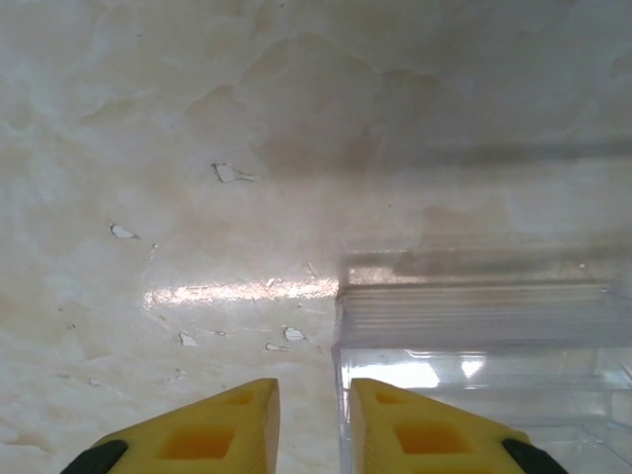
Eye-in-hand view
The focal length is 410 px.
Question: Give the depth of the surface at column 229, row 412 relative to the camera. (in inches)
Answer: 2.8 inches

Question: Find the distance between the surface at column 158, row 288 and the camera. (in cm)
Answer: 17.0 centimeters

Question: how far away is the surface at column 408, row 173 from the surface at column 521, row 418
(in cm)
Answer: 12.1 centimeters

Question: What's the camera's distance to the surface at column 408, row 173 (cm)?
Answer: 14.6 centimeters

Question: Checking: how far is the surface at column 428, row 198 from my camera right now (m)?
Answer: 0.149 meters

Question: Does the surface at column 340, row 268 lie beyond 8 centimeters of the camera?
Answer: yes

